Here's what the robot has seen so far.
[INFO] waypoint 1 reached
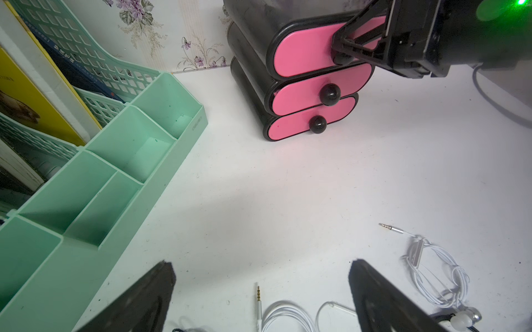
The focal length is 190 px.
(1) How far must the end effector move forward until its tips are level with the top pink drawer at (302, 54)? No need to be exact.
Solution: 8 in.
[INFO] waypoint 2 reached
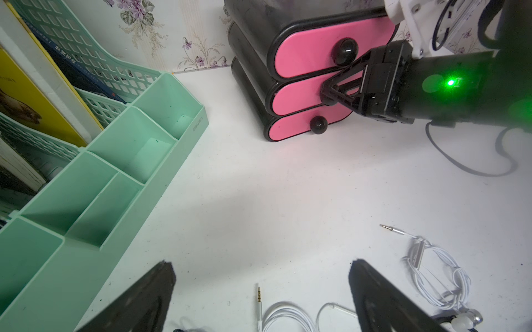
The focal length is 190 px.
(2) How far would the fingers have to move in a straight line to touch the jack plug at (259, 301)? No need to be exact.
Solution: 6 in.
